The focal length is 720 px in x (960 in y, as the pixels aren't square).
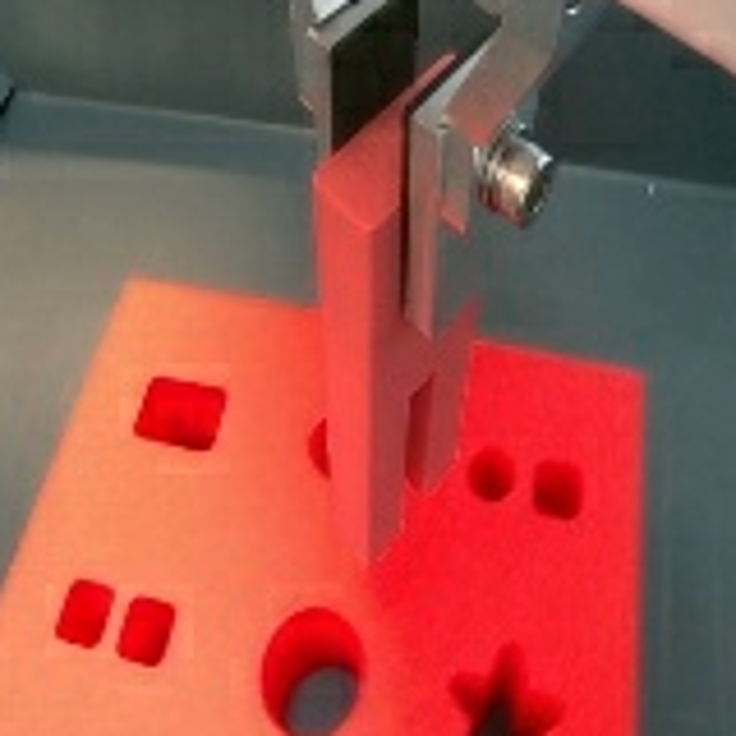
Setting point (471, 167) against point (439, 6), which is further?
point (439, 6)

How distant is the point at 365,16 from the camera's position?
12.7 cm

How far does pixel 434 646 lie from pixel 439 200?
15.3cm

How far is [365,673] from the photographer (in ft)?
0.795

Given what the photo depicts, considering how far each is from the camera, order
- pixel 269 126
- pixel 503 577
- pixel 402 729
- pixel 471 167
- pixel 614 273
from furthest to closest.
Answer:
1. pixel 269 126
2. pixel 614 273
3. pixel 503 577
4. pixel 402 729
5. pixel 471 167

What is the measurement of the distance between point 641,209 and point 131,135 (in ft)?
0.995

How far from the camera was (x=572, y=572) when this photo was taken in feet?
0.832

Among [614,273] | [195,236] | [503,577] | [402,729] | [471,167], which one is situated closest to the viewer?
[471,167]

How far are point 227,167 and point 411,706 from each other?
10.84 inches

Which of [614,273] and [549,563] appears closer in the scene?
[549,563]

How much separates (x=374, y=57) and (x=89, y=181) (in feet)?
1.127

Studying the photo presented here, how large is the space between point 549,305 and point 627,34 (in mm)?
109

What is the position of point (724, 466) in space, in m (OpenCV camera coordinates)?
(0.161, 0.034, 0.323)

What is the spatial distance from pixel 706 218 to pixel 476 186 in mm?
319

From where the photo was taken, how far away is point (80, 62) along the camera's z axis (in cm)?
44.9

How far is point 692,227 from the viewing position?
1.267 ft

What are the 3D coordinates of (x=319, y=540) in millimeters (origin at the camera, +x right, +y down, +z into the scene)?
(-18, 48, 265)

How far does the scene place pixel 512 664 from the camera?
9.79 inches

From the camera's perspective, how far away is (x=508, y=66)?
10.9 centimetres

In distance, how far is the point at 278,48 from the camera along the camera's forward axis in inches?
16.19

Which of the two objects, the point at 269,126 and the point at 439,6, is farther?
the point at 269,126

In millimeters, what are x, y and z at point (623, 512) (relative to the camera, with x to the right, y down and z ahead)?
(94, 40, 263)

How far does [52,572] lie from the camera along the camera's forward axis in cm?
26.5
